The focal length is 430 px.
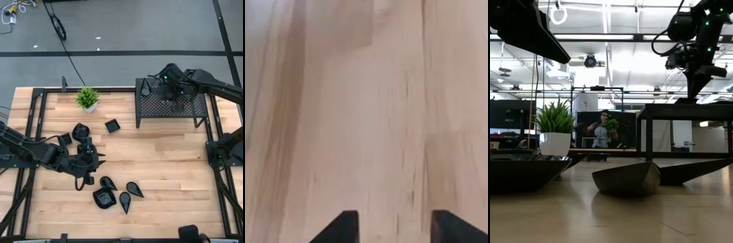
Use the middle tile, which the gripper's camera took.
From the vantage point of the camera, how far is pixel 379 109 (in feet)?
1.114

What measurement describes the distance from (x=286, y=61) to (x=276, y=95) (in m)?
0.041

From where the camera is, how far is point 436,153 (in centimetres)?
29.8

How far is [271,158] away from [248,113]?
0.215 ft

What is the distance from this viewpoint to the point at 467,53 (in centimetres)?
33.7

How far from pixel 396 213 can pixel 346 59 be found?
0.160 meters

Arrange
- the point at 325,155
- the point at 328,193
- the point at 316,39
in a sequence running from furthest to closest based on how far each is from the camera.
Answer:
the point at 316,39 → the point at 325,155 → the point at 328,193

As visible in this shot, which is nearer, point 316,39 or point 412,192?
point 412,192

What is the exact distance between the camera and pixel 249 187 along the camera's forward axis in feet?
1.136

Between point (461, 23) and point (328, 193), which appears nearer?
point (328, 193)

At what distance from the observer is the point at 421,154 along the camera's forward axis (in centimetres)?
30.2

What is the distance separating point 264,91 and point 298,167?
0.104 metres

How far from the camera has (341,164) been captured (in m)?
0.324

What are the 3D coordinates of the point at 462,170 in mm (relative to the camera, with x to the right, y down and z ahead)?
(64, 33, 283)

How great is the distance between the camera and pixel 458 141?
0.296 metres

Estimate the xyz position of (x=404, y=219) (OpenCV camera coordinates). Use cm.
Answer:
(2.5, 6.6, 27.9)

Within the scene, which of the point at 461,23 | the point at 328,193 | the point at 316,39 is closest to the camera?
the point at 328,193

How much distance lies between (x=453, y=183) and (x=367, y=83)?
0.122m

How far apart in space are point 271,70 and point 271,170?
0.116m

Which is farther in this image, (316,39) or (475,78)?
(316,39)

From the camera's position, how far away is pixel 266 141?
14.50 inches

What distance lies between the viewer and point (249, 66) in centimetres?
43.7

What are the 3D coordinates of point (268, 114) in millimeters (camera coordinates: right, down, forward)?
(-89, -5, 386)
